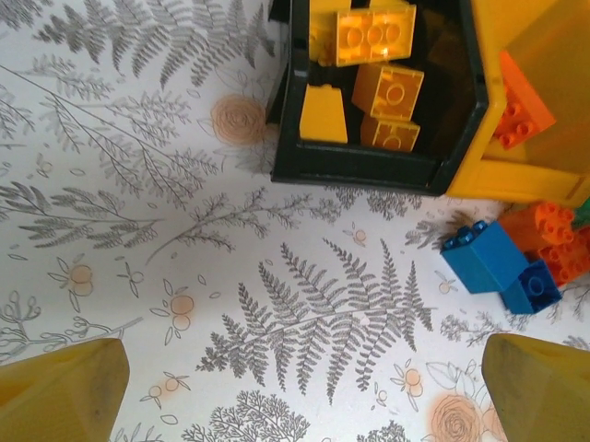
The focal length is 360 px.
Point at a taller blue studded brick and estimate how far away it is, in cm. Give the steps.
Location: (480, 253)
Endpoints: (461, 228), (507, 287)
Apparent size = √((507 − 461)² + (287 − 228)²) = 75 px
Real size ≈ 5.0 cm
Depth = focal length × real size ÷ apparent size = 360 × 5.0 ÷ 75 = 24.0 cm
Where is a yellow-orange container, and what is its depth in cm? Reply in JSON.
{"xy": [544, 34], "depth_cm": 29.8}
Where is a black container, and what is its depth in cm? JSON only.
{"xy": [452, 106], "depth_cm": 22.6}
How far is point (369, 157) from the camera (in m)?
0.22
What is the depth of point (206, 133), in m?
0.24
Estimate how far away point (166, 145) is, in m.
0.23
